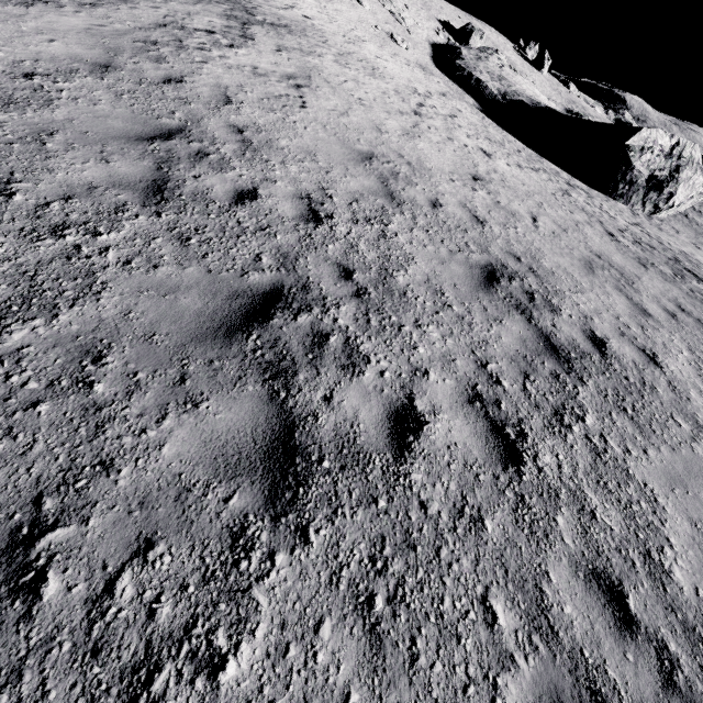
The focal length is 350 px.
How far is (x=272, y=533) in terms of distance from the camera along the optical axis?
2.32m

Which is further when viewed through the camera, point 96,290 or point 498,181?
point 498,181

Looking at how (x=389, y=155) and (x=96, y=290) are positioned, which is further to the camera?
(x=389, y=155)

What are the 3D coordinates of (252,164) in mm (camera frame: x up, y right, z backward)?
(3132, -1663, -5879)

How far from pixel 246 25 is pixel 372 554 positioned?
15.0 meters

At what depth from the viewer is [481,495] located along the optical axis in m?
2.95

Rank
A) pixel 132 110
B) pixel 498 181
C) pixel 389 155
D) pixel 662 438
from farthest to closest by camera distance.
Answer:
pixel 498 181 → pixel 389 155 → pixel 132 110 → pixel 662 438

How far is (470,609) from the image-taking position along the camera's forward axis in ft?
7.68

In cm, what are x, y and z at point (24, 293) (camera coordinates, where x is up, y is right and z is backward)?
(51, -291, -313)

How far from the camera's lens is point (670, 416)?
15.3ft

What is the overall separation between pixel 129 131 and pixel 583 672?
8020mm

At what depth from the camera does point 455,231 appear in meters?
6.86

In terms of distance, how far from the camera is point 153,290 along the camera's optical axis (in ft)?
11.6

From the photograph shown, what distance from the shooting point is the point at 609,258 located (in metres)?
9.57

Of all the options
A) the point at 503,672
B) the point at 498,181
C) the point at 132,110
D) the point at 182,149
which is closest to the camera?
the point at 503,672

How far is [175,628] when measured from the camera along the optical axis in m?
1.88

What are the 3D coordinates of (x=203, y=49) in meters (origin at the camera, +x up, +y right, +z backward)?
(7.25, -3.55, -8.45)

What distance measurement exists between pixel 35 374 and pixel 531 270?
23.9 feet

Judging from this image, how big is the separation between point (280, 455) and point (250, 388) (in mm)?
669

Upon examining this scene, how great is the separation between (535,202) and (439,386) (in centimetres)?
1030

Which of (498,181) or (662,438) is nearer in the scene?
(662,438)

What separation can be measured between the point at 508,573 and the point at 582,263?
8120 millimetres

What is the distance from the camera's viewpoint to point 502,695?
2.07 metres
